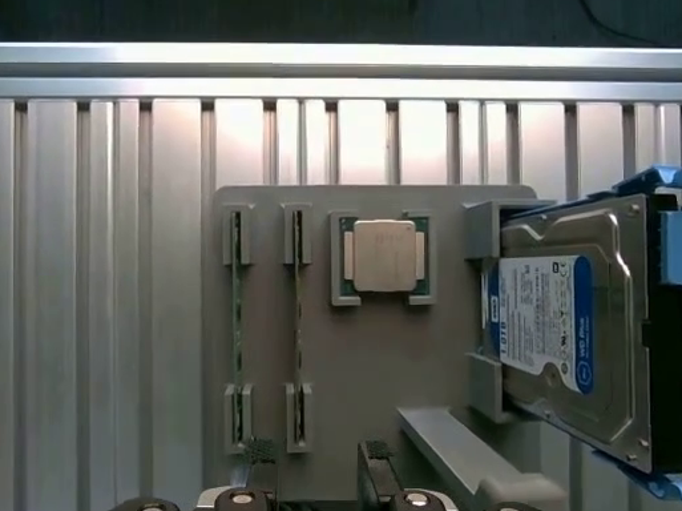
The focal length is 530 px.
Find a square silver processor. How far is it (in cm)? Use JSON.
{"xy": [383, 248], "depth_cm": 31.7}
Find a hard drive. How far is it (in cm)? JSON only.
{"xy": [593, 334], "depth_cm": 21.4}
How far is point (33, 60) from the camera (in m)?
0.33
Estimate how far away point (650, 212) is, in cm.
18.8
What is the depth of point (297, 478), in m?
0.32
